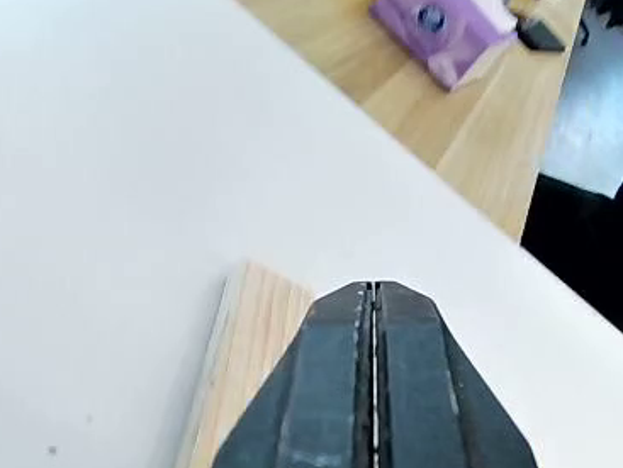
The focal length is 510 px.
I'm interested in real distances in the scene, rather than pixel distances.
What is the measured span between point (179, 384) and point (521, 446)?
0.17 meters

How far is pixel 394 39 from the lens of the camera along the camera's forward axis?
54.7cm

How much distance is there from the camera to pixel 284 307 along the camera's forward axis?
9.14 inches

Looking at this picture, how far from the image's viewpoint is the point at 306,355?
0.07m

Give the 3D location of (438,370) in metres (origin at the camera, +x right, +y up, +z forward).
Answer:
(0.017, -0.018, 0.064)

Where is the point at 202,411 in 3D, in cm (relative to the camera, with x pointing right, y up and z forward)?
(-3.9, -6.4, 18.7)

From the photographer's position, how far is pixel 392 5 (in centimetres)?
52.9

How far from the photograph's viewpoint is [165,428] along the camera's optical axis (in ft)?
0.61

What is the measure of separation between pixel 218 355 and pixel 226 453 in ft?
0.49

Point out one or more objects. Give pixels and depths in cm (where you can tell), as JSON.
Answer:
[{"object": "wooden desk", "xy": [372, 43]}, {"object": "loose leg", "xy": [204, 416], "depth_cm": 18.4}]

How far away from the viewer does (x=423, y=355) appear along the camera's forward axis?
6.7 centimetres

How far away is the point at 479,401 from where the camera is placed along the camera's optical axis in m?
0.06

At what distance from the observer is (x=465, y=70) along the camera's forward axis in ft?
1.68
